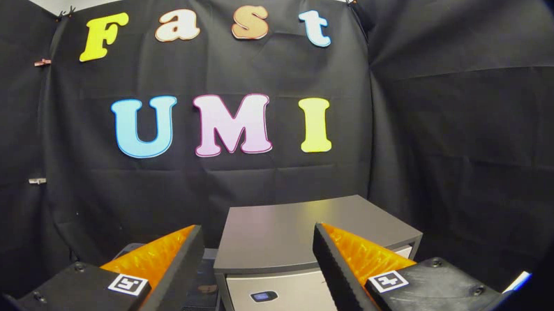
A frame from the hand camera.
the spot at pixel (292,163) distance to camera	43.4 inches
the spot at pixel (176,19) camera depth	35.5 inches
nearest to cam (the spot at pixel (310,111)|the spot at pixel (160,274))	the spot at pixel (160,274)
